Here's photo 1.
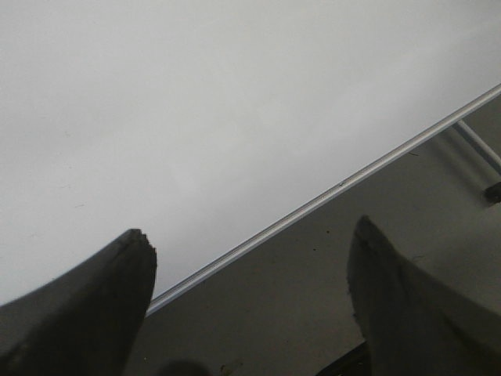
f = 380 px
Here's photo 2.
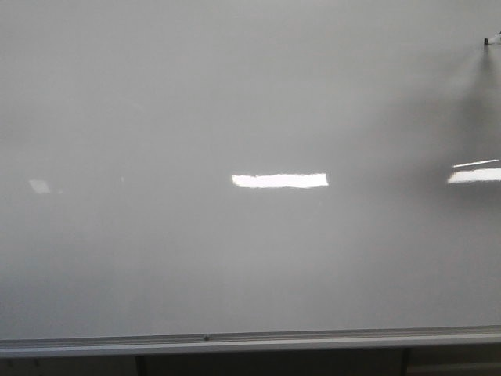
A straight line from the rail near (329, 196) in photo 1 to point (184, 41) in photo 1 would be 10.6 in long.
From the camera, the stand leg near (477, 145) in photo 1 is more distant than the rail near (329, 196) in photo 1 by 26.3 in.
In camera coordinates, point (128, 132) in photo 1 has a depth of 13.3 in.
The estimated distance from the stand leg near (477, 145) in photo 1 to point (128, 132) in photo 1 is 44.8 in.
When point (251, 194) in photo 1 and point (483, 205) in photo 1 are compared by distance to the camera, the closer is point (251, 194) in photo 1.
